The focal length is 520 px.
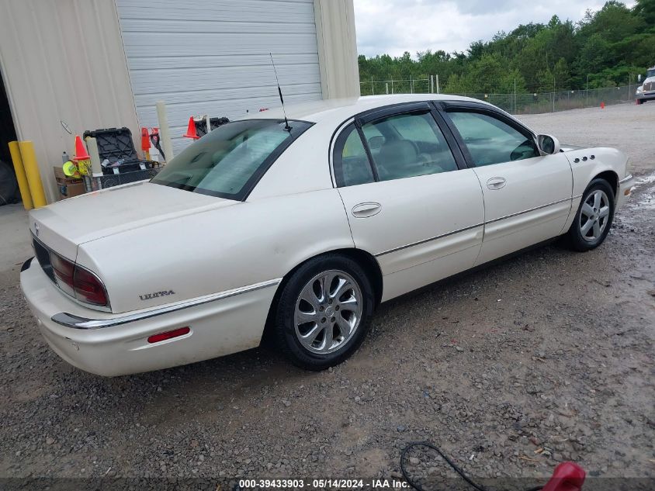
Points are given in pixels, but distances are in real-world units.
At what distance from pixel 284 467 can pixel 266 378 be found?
0.77m

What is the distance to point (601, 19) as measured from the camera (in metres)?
57.8

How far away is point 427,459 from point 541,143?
2801 mm

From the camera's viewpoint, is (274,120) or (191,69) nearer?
(274,120)

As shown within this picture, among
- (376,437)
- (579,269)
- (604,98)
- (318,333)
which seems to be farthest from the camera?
(604,98)

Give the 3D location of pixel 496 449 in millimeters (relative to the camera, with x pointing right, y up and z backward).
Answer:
(779, -941, -2376)

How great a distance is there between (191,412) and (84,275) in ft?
3.10

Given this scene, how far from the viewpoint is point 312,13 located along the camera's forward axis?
955 cm

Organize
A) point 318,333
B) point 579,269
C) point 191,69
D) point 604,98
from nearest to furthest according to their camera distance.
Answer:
point 318,333, point 579,269, point 191,69, point 604,98

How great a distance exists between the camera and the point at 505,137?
4.04 meters

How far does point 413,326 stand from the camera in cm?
359

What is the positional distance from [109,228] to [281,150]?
106 centimetres

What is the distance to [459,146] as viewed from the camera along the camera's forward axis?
368 centimetres

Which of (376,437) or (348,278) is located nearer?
(376,437)

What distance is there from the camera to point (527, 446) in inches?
94.0

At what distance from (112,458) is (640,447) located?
2.45m

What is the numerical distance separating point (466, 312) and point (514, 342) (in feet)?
1.70

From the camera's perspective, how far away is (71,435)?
2.67 metres

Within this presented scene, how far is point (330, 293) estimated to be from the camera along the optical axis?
3031 mm

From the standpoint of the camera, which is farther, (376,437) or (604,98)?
(604,98)

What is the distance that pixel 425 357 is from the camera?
3.20 metres

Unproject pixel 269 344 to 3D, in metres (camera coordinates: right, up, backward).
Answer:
(-0.34, -0.58, -3.02)

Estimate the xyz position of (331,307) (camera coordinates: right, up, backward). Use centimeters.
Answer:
(3, -36, -303)
